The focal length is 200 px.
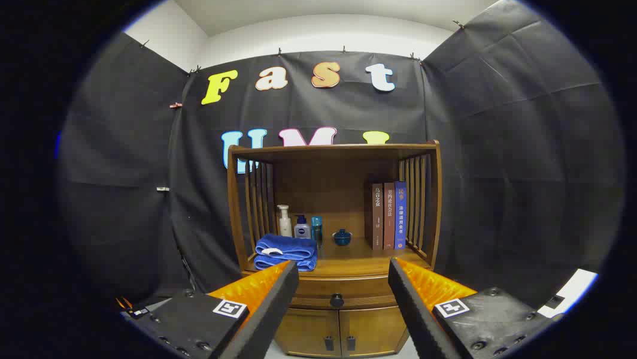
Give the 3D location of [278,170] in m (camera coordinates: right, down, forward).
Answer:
(-0.171, -0.044, 0.827)

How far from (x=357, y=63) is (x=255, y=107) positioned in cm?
83.6

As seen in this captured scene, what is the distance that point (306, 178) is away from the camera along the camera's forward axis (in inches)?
32.01

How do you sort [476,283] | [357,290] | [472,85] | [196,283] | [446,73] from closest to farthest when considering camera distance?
[357,290], [476,283], [472,85], [446,73], [196,283]

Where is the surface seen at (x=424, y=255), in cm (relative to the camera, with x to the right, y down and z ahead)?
(31.1, 26.4, 48.9)

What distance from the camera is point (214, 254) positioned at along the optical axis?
113.9 cm

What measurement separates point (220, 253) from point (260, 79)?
1.419 meters

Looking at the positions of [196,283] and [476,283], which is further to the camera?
[196,283]

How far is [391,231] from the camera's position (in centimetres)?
61.0

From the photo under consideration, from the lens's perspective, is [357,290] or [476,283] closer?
[357,290]

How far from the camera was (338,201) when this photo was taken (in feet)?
2.608

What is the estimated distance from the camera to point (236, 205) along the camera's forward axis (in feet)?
1.622

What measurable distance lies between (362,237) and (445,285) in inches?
28.90

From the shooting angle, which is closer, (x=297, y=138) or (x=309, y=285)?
(x=309, y=285)

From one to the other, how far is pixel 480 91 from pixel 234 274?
203.7 cm

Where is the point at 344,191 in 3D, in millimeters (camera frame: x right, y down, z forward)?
(105, 56, 794)

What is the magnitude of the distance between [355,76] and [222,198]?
51.12 inches

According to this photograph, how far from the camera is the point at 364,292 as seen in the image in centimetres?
44.9

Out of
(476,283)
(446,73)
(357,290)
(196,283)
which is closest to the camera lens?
(357,290)

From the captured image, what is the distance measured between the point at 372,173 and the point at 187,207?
1211mm

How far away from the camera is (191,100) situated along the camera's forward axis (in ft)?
3.923

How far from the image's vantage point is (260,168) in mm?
690

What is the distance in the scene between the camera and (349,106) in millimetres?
1186
